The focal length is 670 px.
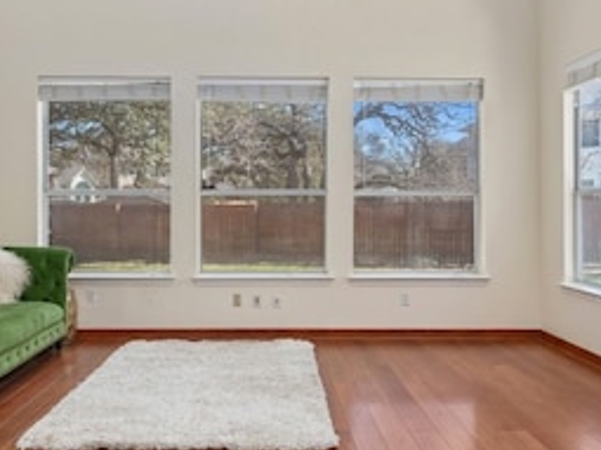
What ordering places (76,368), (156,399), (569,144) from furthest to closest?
(569,144) → (76,368) → (156,399)

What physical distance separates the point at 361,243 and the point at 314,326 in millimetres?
830

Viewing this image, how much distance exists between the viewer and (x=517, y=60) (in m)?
5.78

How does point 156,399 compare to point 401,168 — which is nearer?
point 156,399

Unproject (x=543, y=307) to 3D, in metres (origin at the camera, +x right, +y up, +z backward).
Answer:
(2.06, -0.70, -5.79)

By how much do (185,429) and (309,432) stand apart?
0.60m

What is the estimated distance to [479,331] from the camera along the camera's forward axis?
580cm

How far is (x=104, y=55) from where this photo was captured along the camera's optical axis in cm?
568

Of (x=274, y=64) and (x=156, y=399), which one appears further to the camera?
(x=274, y=64)

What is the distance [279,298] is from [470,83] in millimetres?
2487

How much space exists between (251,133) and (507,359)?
9.15ft

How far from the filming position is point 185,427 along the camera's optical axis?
3262 mm

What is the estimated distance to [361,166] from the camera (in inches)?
232

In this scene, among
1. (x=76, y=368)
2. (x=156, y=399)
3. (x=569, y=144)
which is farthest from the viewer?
(x=569, y=144)

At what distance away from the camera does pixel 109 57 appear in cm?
567

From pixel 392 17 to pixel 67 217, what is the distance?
334cm

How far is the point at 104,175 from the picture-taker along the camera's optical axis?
584 cm

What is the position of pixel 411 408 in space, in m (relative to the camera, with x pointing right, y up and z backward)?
(0.61, -1.01, -3.74)

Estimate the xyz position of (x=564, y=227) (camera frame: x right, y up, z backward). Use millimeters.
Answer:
(2085, -12, -5384)

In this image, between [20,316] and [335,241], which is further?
[335,241]

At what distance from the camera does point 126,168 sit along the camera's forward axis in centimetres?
582

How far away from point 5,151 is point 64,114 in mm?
597

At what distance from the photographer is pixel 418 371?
15.2ft
